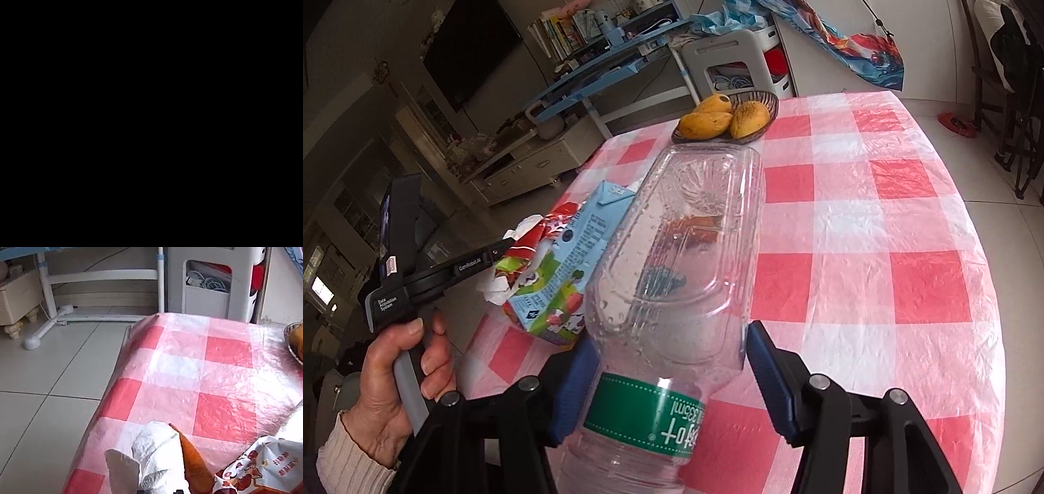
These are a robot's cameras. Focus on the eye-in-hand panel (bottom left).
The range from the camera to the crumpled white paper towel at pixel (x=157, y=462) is 12.3 cm.
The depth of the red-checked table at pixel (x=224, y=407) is 23.5 cm.
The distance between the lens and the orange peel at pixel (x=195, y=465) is 17.8 cm.
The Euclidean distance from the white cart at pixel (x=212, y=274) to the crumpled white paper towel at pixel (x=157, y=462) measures 103.2 cm.
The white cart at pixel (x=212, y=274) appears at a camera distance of 103.1 cm.
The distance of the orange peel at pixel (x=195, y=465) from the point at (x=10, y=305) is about 126.9 cm.
